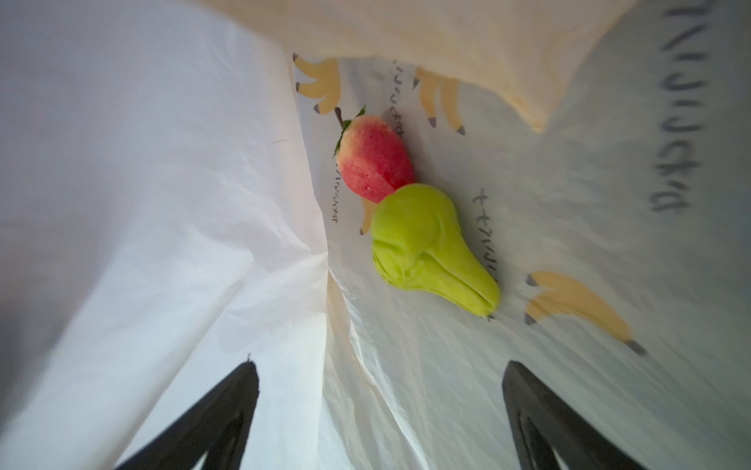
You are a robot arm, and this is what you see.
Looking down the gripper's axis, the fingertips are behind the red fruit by 0.122 m.
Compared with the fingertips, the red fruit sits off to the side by 0.001 m left.
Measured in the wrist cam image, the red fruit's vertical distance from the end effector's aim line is 0.042 m up.
